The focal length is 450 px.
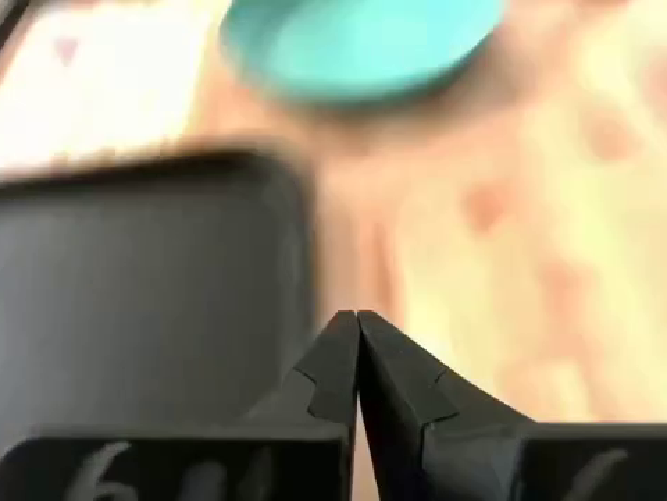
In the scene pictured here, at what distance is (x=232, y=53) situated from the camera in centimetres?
41.2

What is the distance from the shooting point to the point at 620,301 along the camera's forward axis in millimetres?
268

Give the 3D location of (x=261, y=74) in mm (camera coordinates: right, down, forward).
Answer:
(-67, -163, 415)

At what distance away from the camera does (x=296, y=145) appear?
1.215 feet

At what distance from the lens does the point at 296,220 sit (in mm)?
318

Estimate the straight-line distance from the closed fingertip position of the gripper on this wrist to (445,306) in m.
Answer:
0.179

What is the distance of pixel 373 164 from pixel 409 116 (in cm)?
6.2

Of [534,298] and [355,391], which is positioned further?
[534,298]

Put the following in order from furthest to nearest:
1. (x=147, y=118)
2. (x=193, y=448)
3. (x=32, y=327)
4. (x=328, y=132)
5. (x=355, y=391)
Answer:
(x=147, y=118)
(x=328, y=132)
(x=32, y=327)
(x=355, y=391)
(x=193, y=448)

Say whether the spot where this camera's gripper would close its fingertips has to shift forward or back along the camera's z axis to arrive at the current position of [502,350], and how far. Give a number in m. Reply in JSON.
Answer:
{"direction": "forward", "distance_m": 0.149}

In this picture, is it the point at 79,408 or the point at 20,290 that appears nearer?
the point at 79,408

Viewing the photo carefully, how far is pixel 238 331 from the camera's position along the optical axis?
0.278 metres

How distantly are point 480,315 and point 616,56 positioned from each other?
0.287 metres

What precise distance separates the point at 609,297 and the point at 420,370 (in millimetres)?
247

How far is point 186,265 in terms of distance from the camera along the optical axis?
0.310m

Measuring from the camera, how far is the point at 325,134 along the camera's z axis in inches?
14.75

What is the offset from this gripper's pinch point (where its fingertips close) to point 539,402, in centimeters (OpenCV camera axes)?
(10.3, 6.1, 13.1)

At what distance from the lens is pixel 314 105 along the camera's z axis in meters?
0.397

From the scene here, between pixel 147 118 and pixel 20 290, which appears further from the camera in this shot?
pixel 147 118

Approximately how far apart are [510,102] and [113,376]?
1.178ft

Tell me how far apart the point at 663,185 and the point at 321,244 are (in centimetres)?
23.7

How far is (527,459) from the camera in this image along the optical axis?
37mm

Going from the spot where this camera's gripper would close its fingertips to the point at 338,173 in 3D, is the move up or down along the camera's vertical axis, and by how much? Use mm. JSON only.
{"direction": "up", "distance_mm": 79}

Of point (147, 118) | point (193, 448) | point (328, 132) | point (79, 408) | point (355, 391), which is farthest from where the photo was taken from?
point (147, 118)

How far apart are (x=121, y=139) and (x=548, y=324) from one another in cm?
37.0

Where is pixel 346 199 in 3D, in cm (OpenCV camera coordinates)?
(0.9, -3.7, 33.2)

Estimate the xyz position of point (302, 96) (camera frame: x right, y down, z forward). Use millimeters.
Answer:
(-27, -133, 390)
